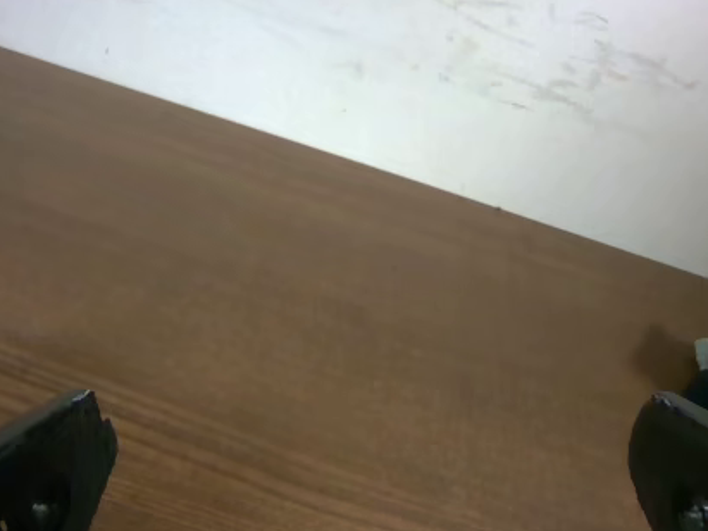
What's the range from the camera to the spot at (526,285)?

50.0 centimetres

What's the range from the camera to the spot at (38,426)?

8.1 centimetres

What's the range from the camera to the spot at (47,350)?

30.7 centimetres

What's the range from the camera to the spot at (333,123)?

60.9 centimetres

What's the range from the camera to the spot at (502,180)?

61.2 centimetres

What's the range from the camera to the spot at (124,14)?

58.3 centimetres

